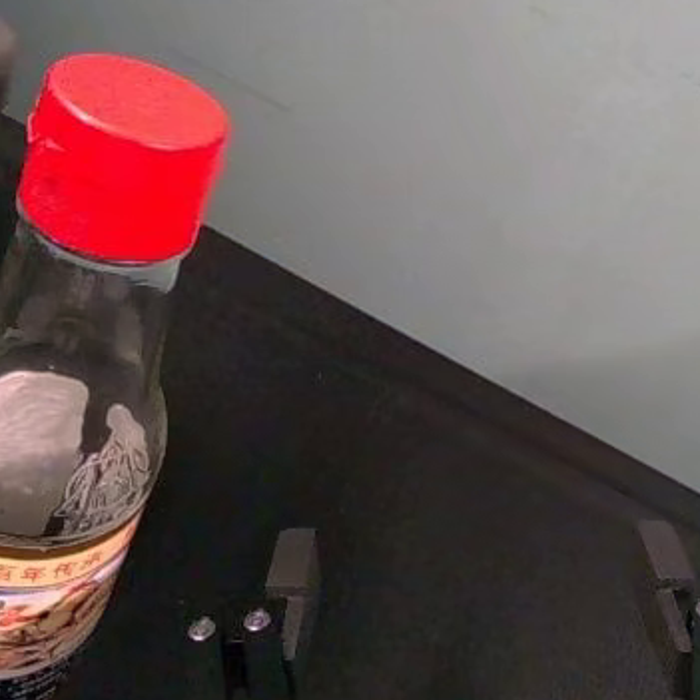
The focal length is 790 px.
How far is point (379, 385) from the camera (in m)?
0.366
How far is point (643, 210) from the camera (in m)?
0.658
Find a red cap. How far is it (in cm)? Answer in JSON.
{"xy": [128, 138], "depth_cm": 11.9}
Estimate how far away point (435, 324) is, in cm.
75.4
